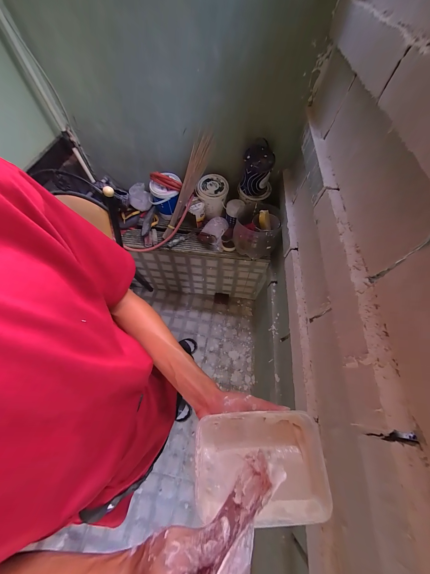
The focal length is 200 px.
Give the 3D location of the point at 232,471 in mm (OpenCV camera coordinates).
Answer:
(25, 264, 281)

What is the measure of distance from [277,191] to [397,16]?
2.251 ft

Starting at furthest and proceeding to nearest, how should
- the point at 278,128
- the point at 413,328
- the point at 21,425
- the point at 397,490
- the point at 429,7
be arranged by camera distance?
the point at 278,128 > the point at 429,7 > the point at 413,328 > the point at 397,490 > the point at 21,425

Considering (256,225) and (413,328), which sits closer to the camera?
(413,328)

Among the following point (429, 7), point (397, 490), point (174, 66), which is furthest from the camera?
point (174, 66)

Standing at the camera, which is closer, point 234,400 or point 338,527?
point 234,400

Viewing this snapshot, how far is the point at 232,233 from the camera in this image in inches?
44.31

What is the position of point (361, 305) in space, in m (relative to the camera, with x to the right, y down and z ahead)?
(0.302, 0.038, 0.403)

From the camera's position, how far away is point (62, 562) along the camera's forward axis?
8.56 inches

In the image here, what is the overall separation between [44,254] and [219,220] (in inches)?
39.36

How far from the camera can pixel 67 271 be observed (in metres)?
0.205

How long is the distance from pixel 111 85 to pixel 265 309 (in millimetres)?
1501

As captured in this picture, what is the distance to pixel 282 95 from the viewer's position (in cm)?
80.0

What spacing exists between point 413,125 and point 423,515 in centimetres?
57.3

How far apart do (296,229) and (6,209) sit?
906 mm

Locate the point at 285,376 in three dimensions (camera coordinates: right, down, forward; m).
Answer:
(0.298, 0.378, 0.825)

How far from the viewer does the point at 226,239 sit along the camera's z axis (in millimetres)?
1081

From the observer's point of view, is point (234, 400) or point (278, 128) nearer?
point (234, 400)

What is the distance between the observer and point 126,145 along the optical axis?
110.6 cm

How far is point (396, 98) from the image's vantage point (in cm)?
36.4

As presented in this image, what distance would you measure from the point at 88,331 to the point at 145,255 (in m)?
1.024

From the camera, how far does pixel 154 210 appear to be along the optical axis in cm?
118.1

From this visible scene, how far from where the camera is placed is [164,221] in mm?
1215
